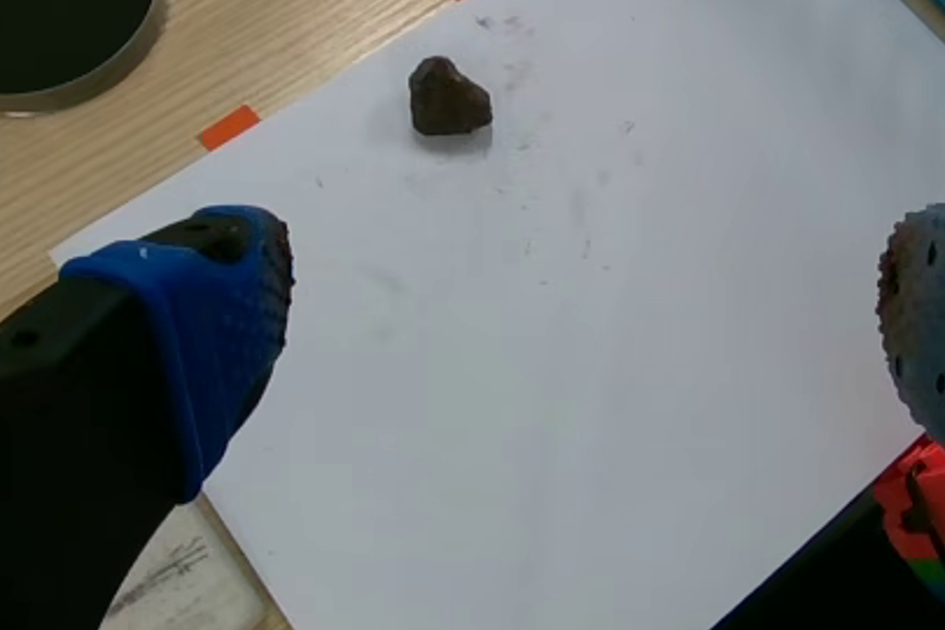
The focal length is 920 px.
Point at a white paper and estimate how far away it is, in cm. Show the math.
Position in the image: (575, 267)
Opposite edges: (439, 17), (795, 551)
Apparent size = √((795 - 439)² + (551 - 17)²) = 642 px
Actual size ≈ 21.1 cm
Depth = focal length · actual size / apparent size = 920 · 21.1 / 642 = 30.2 cm
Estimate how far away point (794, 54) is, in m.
0.333
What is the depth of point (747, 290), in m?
0.298
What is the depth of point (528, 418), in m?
0.278
